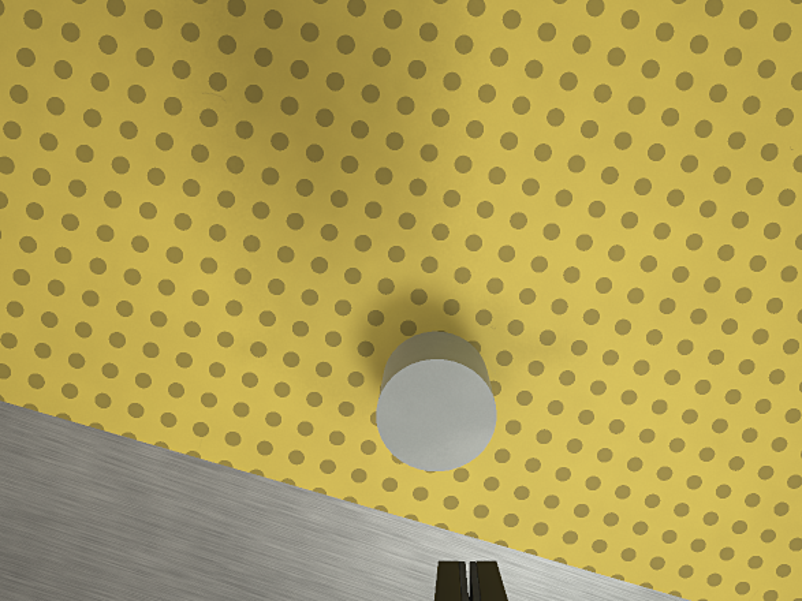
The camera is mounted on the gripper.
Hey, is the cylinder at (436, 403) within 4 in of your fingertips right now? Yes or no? yes
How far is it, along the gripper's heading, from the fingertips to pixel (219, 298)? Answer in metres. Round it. 0.12 m
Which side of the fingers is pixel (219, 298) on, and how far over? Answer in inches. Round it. left: 4 in
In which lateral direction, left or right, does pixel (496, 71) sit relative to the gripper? right
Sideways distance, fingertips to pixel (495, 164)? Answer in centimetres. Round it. right: 2 cm
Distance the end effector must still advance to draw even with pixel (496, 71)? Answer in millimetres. 121 mm
